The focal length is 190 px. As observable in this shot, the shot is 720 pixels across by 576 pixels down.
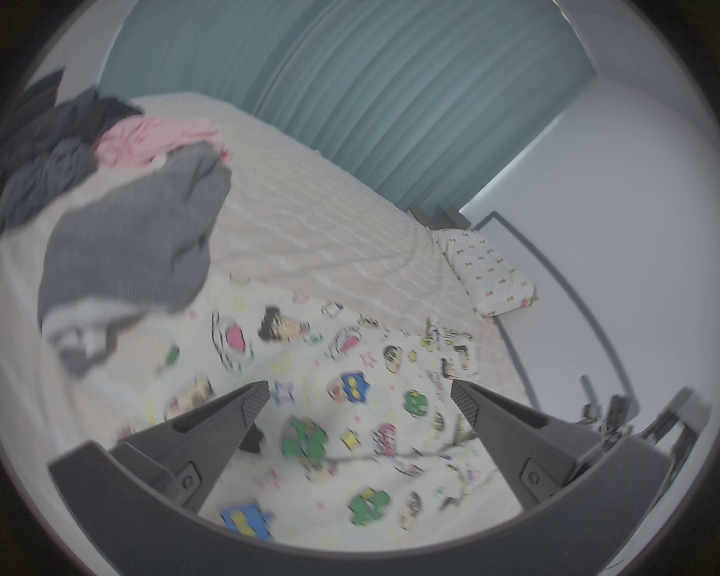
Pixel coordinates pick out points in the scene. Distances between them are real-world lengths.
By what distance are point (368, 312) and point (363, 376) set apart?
120mm

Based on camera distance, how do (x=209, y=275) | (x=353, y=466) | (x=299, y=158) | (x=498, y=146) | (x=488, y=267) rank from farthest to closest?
(x=498, y=146), (x=488, y=267), (x=299, y=158), (x=209, y=275), (x=353, y=466)

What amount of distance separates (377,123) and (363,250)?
43.27 inches

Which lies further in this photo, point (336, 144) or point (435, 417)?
point (336, 144)

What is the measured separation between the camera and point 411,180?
133.0cm

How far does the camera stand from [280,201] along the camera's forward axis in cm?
39.5

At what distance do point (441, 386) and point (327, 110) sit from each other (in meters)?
1.450

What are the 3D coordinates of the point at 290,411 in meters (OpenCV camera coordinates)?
(-0.067, 0.122, 0.165)

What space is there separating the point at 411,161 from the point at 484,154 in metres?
0.612

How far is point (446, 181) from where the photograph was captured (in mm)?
1373

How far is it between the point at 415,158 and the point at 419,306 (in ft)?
4.046

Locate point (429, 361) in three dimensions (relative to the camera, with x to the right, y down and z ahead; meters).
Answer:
(0.138, 0.145, 0.355)

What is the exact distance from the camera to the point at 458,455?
0.715ft

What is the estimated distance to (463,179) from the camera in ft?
4.406

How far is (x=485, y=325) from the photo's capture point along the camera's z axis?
0.776m

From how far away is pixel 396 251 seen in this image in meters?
0.626

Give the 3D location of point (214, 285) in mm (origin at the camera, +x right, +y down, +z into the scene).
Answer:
(-164, -2, 191)

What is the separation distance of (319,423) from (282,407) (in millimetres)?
44

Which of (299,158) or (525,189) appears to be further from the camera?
(525,189)

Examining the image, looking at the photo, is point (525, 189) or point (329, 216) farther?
point (525, 189)

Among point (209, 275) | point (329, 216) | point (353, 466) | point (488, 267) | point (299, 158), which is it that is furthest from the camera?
point (488, 267)

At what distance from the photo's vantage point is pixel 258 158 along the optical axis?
463 millimetres

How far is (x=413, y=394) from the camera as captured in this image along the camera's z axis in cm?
28.4
